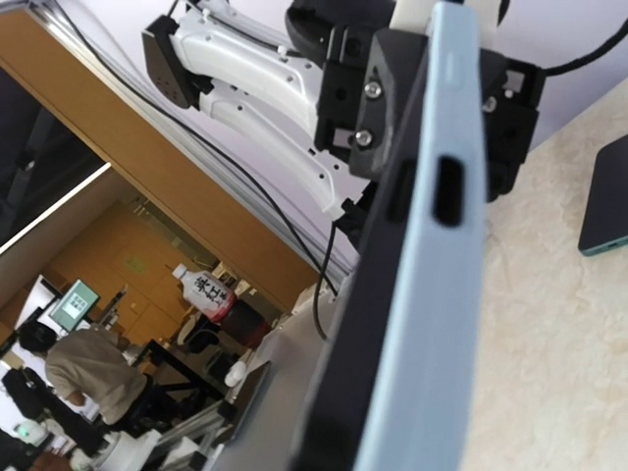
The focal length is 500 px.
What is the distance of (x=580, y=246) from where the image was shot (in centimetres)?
39.7

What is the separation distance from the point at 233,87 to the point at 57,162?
18.034 ft

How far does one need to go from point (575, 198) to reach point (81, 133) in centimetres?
163.0

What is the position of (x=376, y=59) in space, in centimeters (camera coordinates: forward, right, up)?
(19.8, 2.7, 7.2)

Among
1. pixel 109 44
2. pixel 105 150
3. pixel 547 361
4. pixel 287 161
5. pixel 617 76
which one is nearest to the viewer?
pixel 547 361

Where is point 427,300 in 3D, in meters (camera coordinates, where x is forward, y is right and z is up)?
(0.064, 0.015, -0.008)

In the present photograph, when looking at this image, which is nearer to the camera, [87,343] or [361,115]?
[361,115]

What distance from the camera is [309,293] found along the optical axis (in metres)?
0.957

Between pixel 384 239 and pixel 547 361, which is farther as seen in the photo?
pixel 547 361

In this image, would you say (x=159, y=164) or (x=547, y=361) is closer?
(x=547, y=361)

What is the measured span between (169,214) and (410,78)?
1.639m

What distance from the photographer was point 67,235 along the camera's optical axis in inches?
201.80

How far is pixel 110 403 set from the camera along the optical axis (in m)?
2.608

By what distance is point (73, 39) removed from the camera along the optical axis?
29.85 inches

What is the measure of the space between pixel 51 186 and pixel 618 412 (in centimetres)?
583.7

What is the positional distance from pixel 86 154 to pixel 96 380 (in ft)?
11.443

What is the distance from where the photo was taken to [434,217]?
74 millimetres

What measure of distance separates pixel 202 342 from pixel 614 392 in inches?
130.61

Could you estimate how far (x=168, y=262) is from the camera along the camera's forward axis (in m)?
5.327

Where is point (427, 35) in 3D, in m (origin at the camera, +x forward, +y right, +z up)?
(0.199, 0.050, 0.084)

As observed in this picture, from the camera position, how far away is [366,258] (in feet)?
0.239

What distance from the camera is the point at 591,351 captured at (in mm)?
318

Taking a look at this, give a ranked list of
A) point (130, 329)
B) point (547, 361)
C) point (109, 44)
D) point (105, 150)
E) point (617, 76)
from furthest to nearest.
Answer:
point (130, 329) > point (105, 150) > point (109, 44) > point (617, 76) > point (547, 361)
